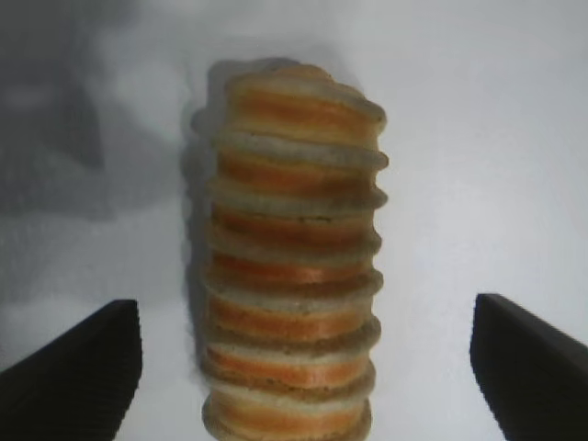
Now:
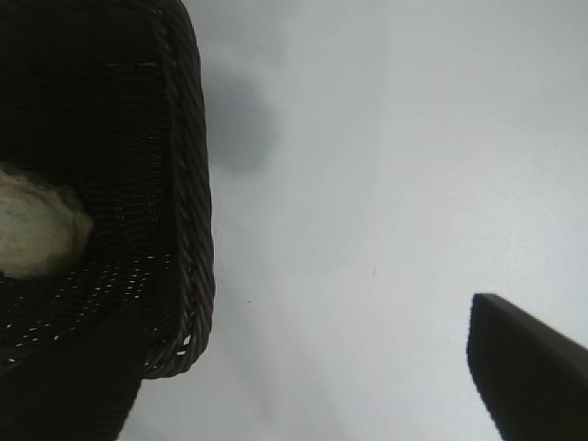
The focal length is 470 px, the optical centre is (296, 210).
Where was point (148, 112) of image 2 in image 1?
out of view
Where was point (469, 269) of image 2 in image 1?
[398, 370]
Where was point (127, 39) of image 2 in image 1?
out of view
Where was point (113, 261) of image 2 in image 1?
out of view
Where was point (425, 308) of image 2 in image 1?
out of view
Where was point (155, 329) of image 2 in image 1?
out of view
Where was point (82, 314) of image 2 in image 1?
out of view
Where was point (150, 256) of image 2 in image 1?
out of view
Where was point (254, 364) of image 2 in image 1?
out of view
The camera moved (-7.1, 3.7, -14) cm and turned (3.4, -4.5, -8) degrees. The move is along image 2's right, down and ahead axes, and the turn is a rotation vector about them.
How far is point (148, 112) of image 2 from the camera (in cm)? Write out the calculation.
Match in image 1: out of view, so can't triangulate
Depth ≈ 29.5 cm
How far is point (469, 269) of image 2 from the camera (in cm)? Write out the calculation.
Match in image 1: (398, 370)
Lens distortion: small
With the camera's turn undone = (398, 370) rotated by (-3.4, 4.5, 8) degrees = (414, 421)
Shift in y = 421 − 269 = 152 px
Pixels from centre = 421 − 210 = 211 px
Depth = (focal length × move down − pixels from centre × move ahead) ÷ shift = (470 × 3.7 − 211 × (-14)) ÷ 152 = (1739 − (-2954)) ÷ 152 = 4693 ÷ 152 = 30.9 cm
